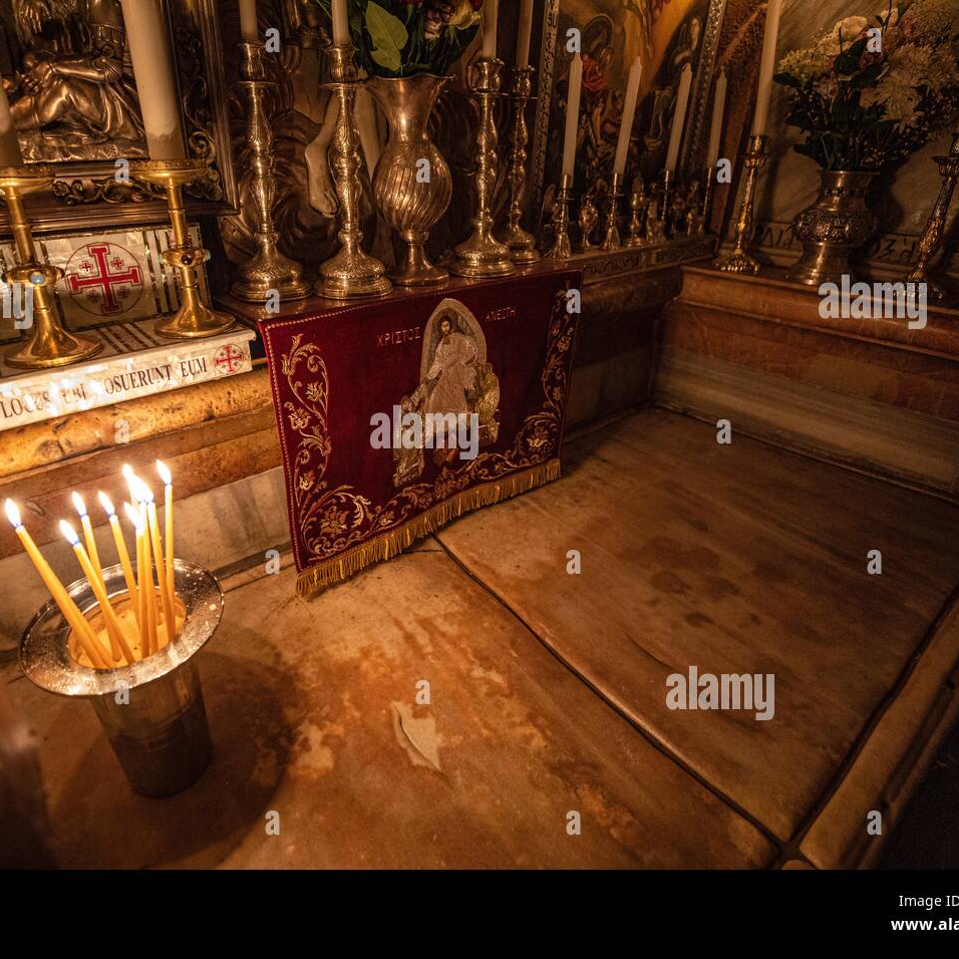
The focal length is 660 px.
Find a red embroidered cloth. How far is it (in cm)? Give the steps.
Position in the image: (415, 412)
Endpoints: (290, 504), (580, 287)
Apparent size = √((580 - 290)² + (504 - 287)²) = 362 px
Real size ≈ 61.4 cm
Depth = focal length × real size / apparent size = 660 × 61.4 / 362 = 111.9 cm
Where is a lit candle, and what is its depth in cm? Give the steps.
Position in the image: (169, 545)
Endpoints: (165, 463), (173, 638)
Apparent size = √((173 - 165)² + (638 - 463)²) = 175 px
Real size ≈ 19.6 cm
Depth = focal length × real size / apparent size = 660 × 19.6 / 175 = 73.9 cm
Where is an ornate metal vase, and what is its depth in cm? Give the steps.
Position in the image: (410, 175)
Endpoints: (405, 78), (418, 285)
Apparent size = √((418 - 405)² + (285 - 78)²) = 207 px
Real size ≈ 33.4 cm
Depth = focal length × real size / apparent size = 660 × 33.4 / 207 = 106.5 cm
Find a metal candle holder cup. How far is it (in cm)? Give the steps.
Position in the image: (141, 688)
Endpoints: (84, 581), (191, 784)
Apparent size = √((191 - 84)² + (784 - 581)²) = 229 px
Real size ≈ 25.8 cm
Depth = focal length × real size / apparent size = 660 × 25.8 / 229 = 74.4 cm
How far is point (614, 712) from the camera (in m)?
0.900
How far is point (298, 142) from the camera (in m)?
1.094
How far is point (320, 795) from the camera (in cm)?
79.7
